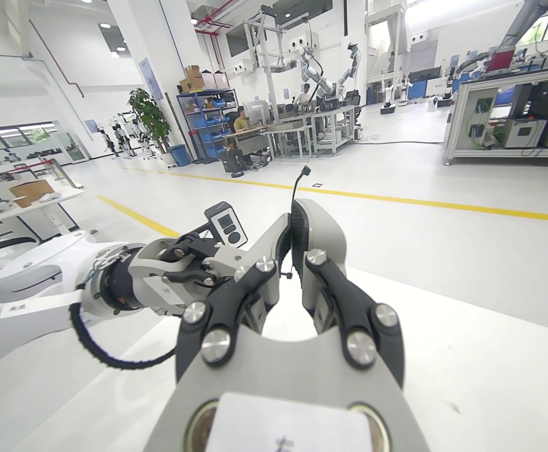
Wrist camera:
* **depth at point column 195, row 208:** 2.7 m
* **closest between point column 435, row 87 and point column 494, row 28:** point column 494, row 28
* **distance from camera to point column 294, row 46:** 3.8 m
* **how much farther point column 263, row 177 is than point column 156, row 337:** 2.9 m
* **Distance (point column 156, row 337, the pillar at column 138, row 43):** 5.8 m
* **camera-to-pillar at column 138, row 43 distance:** 3.9 m
* **dist point column 435, row 87 to point column 294, row 46:** 4.2 m
* **point column 251, row 221 z-depth:** 2.1 m
